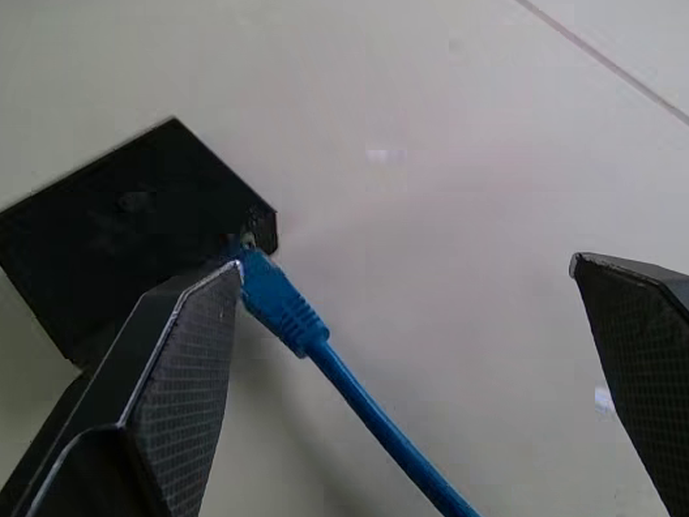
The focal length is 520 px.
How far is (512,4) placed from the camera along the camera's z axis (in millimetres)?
267

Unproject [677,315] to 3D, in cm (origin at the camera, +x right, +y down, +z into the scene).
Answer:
(4.6, 0.8, 6.9)

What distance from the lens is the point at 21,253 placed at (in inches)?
5.42

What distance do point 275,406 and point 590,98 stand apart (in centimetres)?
19.1

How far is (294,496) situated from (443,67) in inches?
7.49

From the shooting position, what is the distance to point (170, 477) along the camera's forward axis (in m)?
0.07

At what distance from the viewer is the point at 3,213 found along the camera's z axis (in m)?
0.14

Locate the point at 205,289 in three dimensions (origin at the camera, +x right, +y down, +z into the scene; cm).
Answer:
(-2.2, 0.5, 8.4)

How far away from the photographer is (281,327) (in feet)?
0.43

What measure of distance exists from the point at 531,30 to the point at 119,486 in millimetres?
268

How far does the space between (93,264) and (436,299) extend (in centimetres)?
9.8

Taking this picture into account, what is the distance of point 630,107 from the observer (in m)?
0.22

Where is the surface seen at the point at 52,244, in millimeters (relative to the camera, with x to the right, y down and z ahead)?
(-78, -4, 140)

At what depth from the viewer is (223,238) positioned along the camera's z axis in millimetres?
143

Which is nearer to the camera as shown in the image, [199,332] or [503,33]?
[199,332]

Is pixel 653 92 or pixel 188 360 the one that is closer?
pixel 188 360

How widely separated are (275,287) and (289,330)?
0.01 meters

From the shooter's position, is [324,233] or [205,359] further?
[324,233]

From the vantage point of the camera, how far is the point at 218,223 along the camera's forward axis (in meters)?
0.14

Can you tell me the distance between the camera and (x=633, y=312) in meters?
0.08

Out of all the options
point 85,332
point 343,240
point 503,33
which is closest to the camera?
point 85,332

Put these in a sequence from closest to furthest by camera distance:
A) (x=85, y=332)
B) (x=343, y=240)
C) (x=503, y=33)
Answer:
1. (x=85, y=332)
2. (x=343, y=240)
3. (x=503, y=33)

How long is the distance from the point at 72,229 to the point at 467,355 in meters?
0.12
